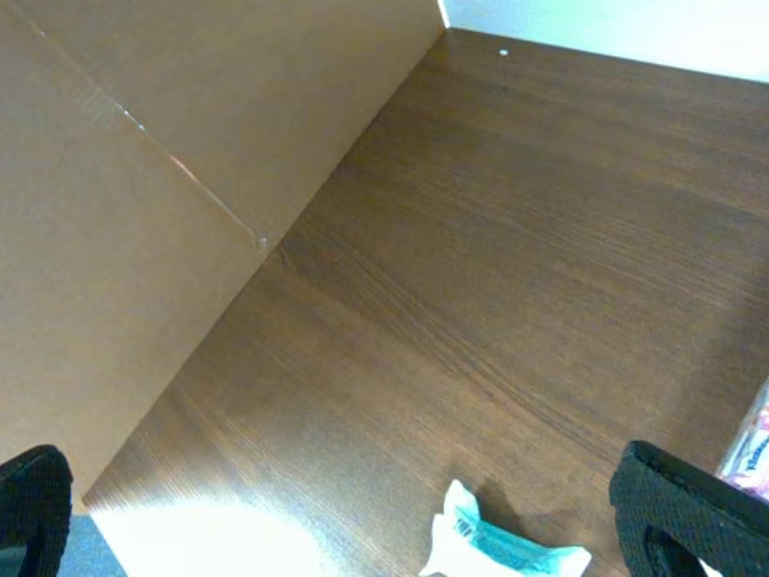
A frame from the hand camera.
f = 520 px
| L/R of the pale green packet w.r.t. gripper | Right |
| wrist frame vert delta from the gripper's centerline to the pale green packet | 290 mm down |
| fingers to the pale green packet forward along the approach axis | 203 mm |
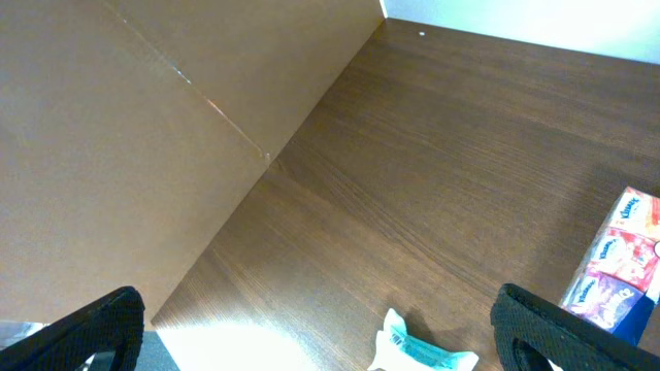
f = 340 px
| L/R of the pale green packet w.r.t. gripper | Right |
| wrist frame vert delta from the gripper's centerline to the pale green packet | 290 mm down |
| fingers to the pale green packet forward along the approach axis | 203 mm |
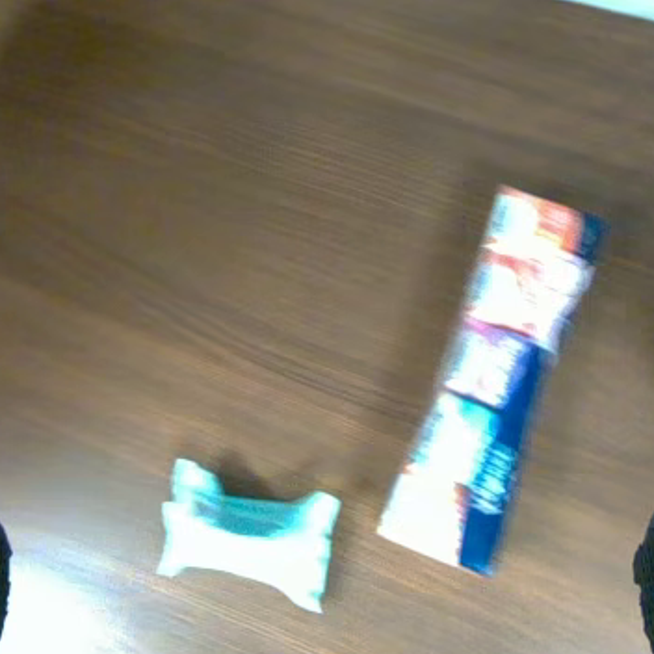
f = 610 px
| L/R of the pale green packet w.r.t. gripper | Left |
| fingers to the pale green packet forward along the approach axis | 235 mm |
